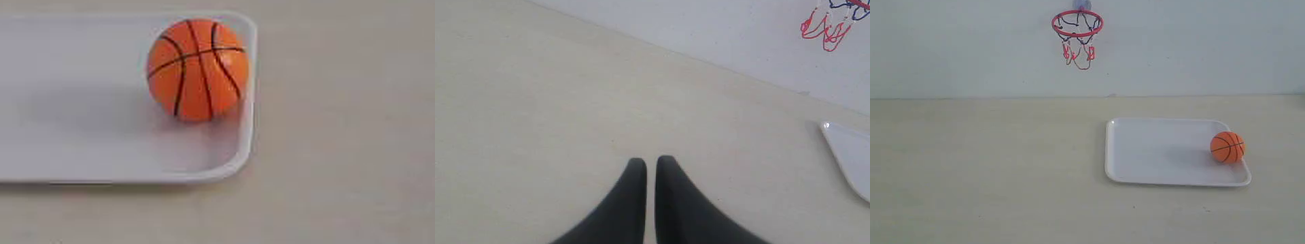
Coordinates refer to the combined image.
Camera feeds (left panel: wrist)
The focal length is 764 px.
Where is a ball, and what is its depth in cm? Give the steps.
Pixel: (199, 70)
Endpoints: (146, 71), (249, 71)
Span in the image = 249 − 146 = 103 px
Physical span ≈ 5.8 cm
Depth = focal length × physical span ÷ span in the image = 764 × 5.8 ÷ 103 = 43.0 cm
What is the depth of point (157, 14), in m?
0.576
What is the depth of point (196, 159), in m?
0.433
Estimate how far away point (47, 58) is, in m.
0.540
